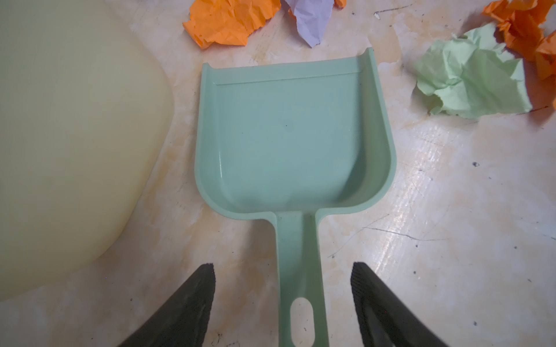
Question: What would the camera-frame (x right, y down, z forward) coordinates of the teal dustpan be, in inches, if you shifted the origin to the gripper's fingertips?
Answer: (0.6, -2.3, 2.7)

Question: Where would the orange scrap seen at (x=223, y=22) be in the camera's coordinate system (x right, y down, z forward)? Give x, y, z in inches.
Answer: (-2.1, -4.9, 7.1)

